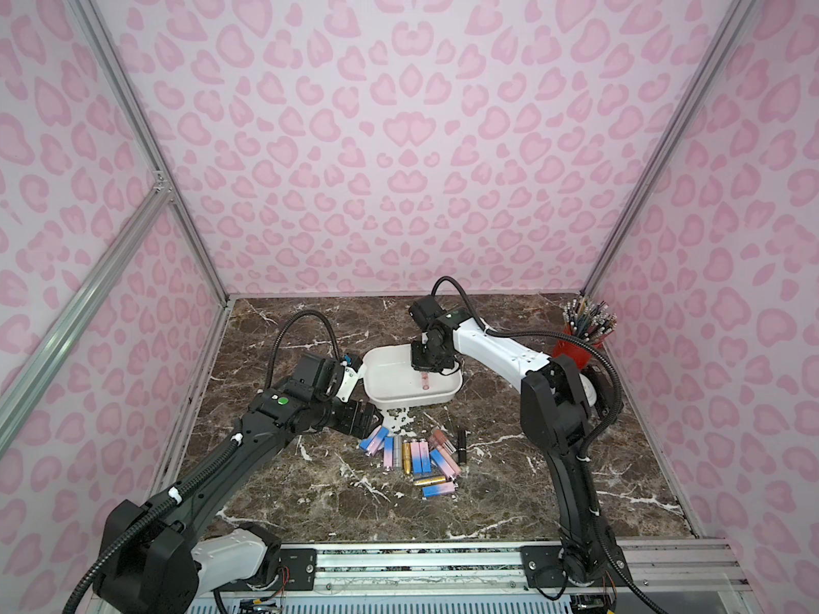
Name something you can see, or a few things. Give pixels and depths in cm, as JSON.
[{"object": "gold lipstick lying flat", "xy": [434, 479], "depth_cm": 85.3}, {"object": "gold glitter lipstick", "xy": [406, 444], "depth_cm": 90.9}, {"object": "bundle of pencils", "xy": [591, 323], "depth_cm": 92.3}, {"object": "pink blue lipstick", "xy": [421, 462], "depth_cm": 87.6}, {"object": "pink blue lipstick bottom", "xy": [446, 488], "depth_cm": 84.0}, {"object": "aluminium base rail", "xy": [475, 573], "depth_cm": 74.9}]
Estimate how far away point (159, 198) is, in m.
0.898
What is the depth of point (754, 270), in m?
0.721
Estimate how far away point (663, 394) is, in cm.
96.1
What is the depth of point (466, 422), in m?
0.956
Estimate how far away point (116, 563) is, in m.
0.409
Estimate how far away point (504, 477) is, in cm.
86.6
